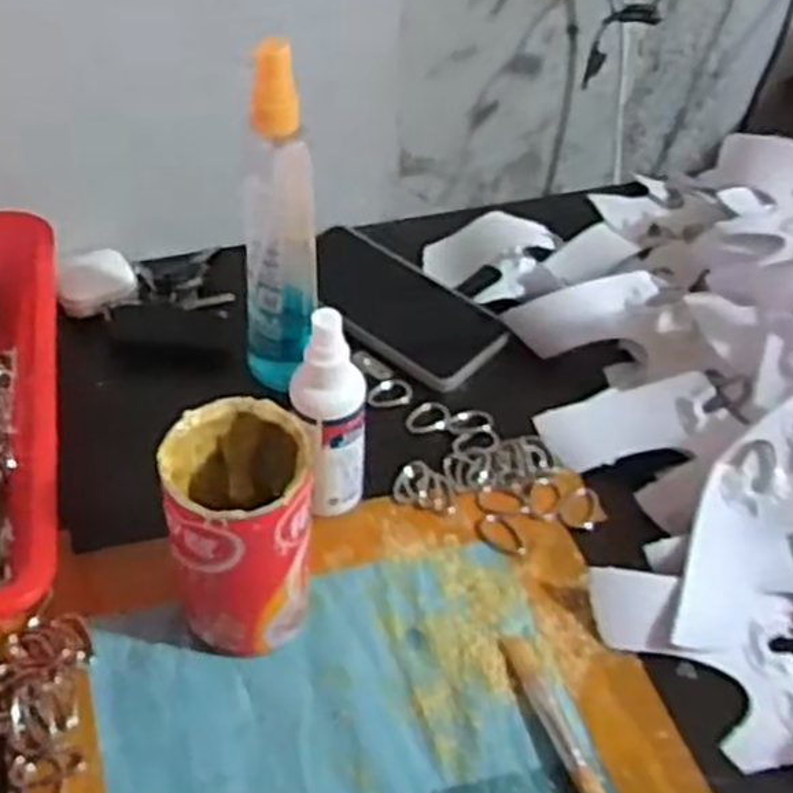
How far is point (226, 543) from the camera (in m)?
0.421
